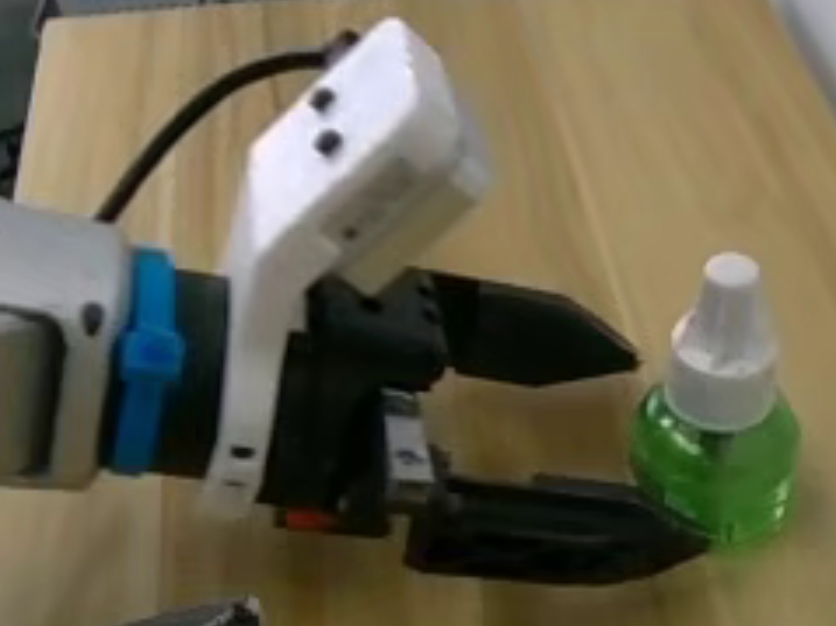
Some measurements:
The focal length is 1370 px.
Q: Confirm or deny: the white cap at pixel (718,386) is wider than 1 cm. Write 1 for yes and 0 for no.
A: 1
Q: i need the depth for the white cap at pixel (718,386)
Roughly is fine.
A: ~35 cm.
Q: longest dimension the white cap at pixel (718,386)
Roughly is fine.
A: ~5 cm.
